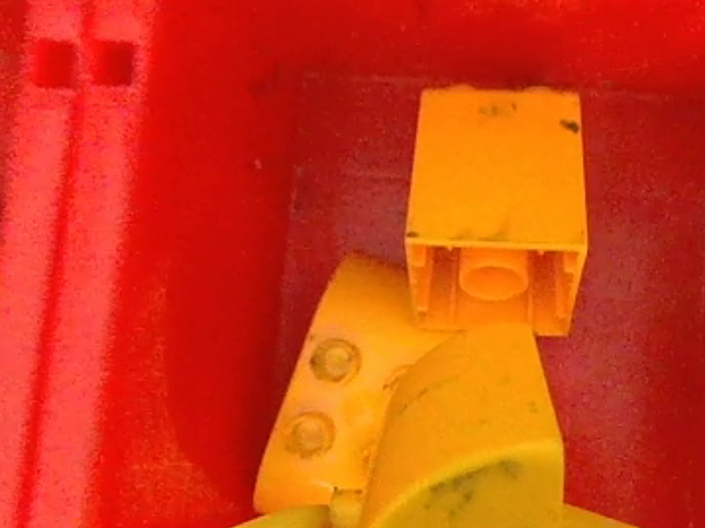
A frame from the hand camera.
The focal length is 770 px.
Report the depth value at the studded yellow lego at (311, 389). Report lengths in cm. A rough figure will do.
Answer: 16 cm
Compute the depth of the spot at pixel (368, 114) in camera coordinates. Report lengths in cm. A rough figure will do.
Answer: 18 cm
Quick sanity check: the spot at pixel (352, 432) more than 10 cm out from the camera?
Answer: yes
I want to know how far the spot at pixel (458, 44) is from the camera. Report lengths in cm. A rough figure will do.
Answer: 15 cm
distance the spot at pixel (368, 114) and the studded yellow lego at (311, 389)
Report lengths in cm. A rough figure will do.
Answer: 6 cm
camera distance: the spot at pixel (684, 428) less than the spot at pixel (118, 366)?
Answer: no
